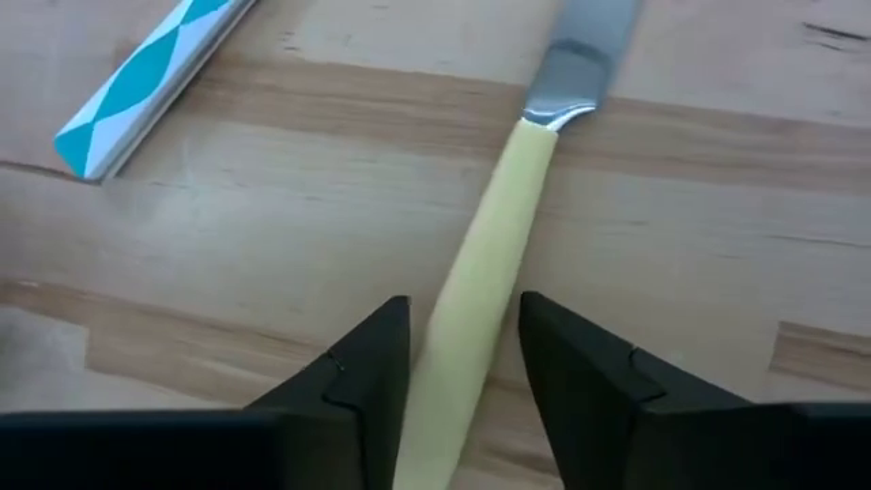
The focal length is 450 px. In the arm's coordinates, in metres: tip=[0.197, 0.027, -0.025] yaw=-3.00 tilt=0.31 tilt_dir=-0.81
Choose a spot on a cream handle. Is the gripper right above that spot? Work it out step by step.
Cream handle: pixel (456, 342)
Spot straight below the gripper: (475, 316)
Offset right in the picture ≈ -0.002 m
Offset up in the picture ≈ 0.000 m
Picture right, in the arm's axes = (cos(yaw), sin(yaw)) = (cos(-3.00), sin(-3.00)) = (-0.990, -0.141)
Picture up, in the arm's axes = (-sin(yaw), cos(yaw)) = (0.141, -0.990)
Move = offset right * picture right + offset up * picture up = -0.002 * (-0.990, -0.141) + 0.000 * (0.141, -0.990) = (0.002, 0.000) m
Target = tip + move = (0.197, 0.027) + (0.002, 0.000) = (0.199, 0.027) m
Distance to move = sqrt(0.002^2 + 0.000^2) = 0.002 m
Lined up (within 0.02 m)? 0.002 < 0.02, so yes
